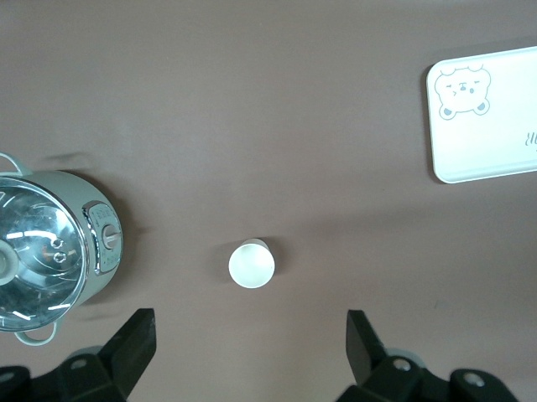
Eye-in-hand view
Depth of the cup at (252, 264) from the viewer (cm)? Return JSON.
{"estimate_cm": 54.3}

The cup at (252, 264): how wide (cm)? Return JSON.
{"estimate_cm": 7.9}

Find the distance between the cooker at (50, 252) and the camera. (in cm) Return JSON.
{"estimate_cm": 55.6}

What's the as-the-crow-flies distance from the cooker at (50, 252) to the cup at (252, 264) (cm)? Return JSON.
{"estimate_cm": 34.9}

